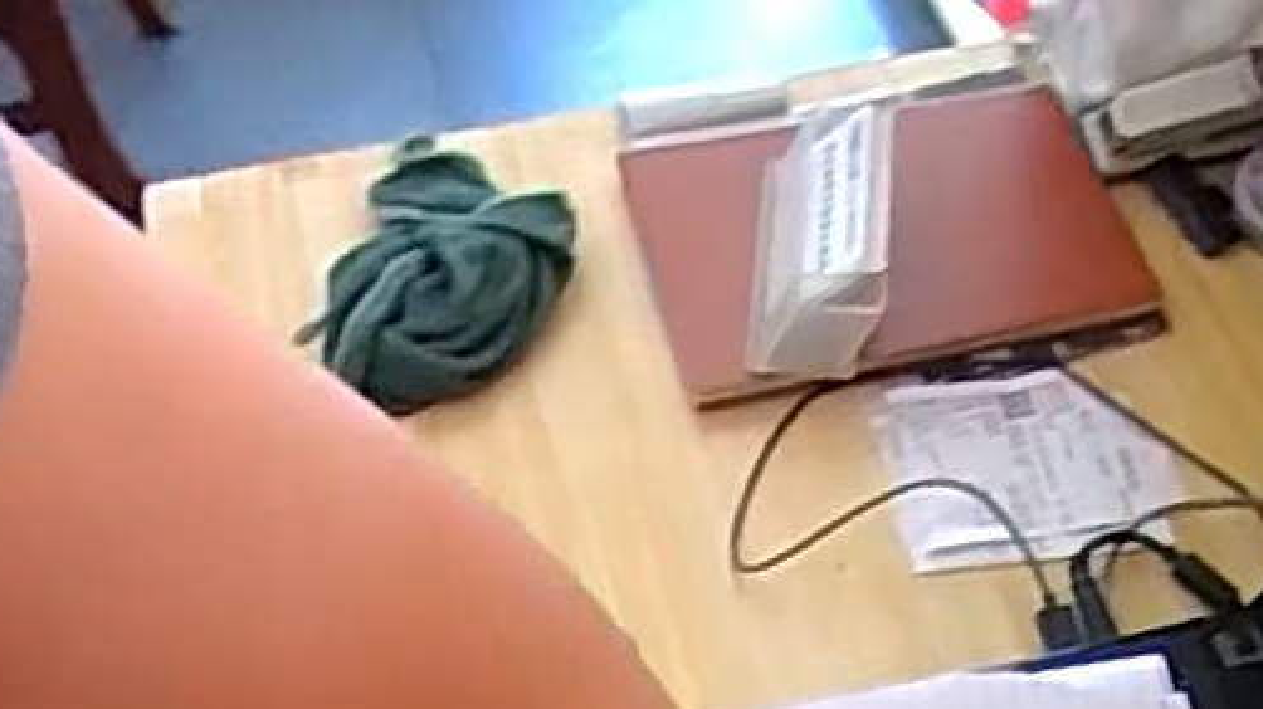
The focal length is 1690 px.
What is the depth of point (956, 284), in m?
0.731
